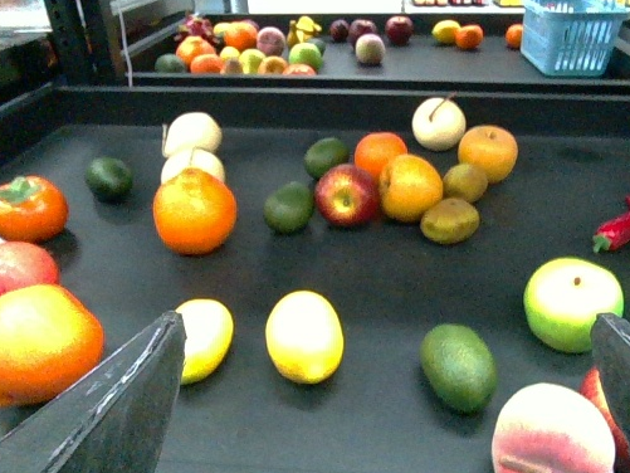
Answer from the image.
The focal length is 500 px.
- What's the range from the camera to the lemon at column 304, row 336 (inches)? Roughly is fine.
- 17 inches
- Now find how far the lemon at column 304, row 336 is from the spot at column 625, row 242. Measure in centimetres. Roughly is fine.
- 44 centimetres
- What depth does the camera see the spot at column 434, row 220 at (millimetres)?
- 627 millimetres
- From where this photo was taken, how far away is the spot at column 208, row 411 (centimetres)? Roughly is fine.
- 43 centimetres
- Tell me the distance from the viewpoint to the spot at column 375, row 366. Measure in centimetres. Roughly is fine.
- 46 centimetres
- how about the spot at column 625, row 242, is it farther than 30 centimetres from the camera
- yes
